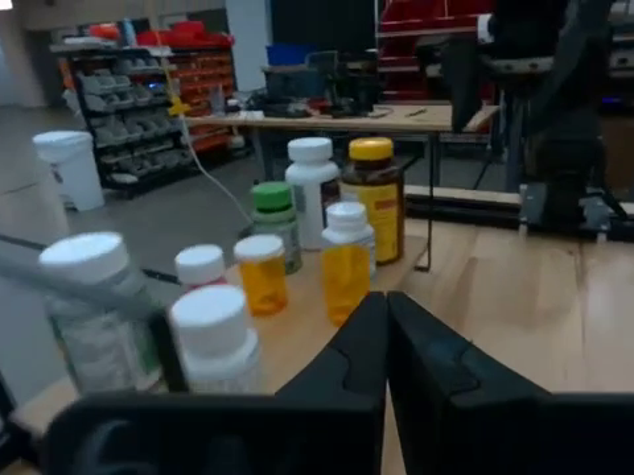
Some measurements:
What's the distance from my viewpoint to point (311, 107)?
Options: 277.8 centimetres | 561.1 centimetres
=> 277.8 centimetres
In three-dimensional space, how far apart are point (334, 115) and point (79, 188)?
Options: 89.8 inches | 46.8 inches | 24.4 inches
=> 89.8 inches
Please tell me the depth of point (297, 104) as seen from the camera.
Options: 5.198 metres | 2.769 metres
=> 2.769 metres
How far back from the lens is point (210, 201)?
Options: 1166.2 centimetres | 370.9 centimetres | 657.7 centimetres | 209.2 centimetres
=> 370.9 centimetres
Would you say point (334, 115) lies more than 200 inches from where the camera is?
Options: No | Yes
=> No
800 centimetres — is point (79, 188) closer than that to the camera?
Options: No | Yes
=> Yes
